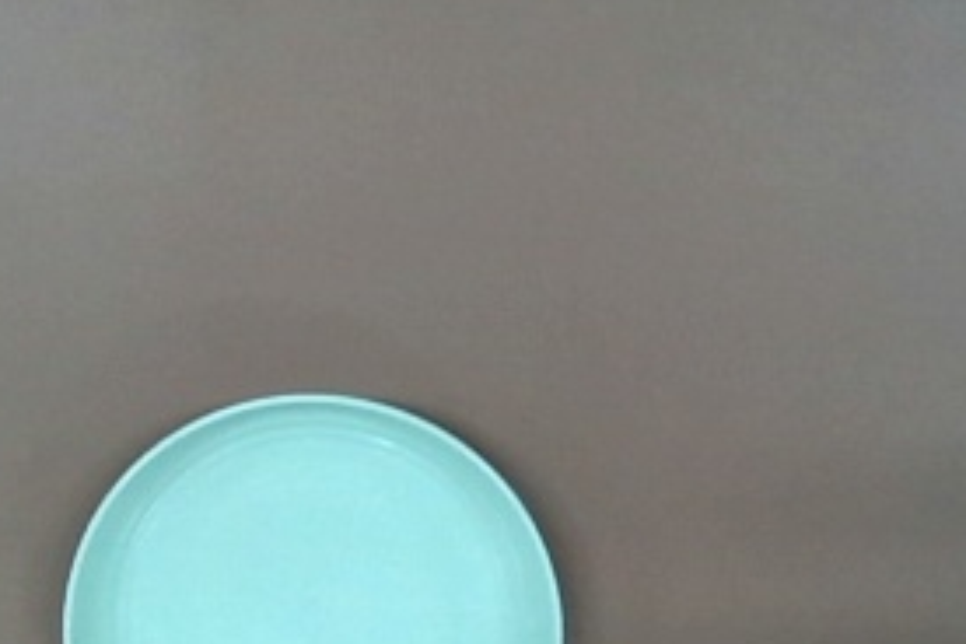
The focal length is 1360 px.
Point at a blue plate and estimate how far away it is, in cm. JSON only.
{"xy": [313, 593], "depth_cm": 55.7}
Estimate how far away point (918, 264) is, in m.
0.540
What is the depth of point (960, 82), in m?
0.530
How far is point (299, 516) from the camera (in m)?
0.552
